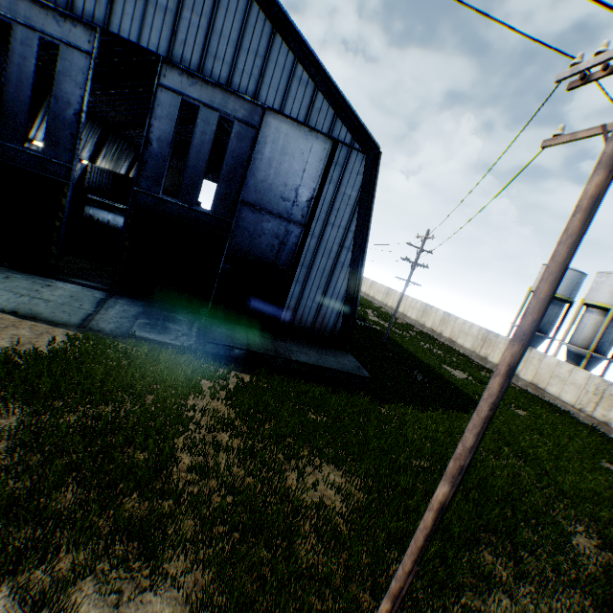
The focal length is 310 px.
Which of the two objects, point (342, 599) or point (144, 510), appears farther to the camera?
point (144, 510)

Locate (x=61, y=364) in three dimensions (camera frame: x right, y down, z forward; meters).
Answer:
(-7.20, 1.70, 9.02)

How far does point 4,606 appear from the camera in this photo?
13.5 ft

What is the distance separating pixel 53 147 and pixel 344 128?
1300 centimetres

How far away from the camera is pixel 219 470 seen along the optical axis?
7.04 meters

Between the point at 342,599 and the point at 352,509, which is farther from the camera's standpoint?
the point at 352,509

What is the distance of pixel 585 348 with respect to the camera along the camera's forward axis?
29.4m

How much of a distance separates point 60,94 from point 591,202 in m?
17.7

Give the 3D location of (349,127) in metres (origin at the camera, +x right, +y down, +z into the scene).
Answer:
(2.15, -9.00, 15.45)

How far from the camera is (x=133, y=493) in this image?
6133mm

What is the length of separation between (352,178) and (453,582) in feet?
52.1

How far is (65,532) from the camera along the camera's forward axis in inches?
204

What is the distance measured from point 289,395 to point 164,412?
4620 millimetres

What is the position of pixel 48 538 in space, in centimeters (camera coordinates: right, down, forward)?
(-393, 354, 467)

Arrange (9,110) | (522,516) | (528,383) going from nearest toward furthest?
1. (522,516)
2. (9,110)
3. (528,383)

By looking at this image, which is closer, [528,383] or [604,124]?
[604,124]

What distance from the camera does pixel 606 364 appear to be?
29844 mm

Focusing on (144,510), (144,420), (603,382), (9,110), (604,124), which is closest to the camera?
(604,124)

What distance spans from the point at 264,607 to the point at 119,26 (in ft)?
62.9

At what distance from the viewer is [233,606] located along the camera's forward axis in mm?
4734

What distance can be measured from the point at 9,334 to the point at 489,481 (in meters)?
16.6

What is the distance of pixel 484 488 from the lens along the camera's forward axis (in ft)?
33.5

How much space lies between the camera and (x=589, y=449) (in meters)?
17.2
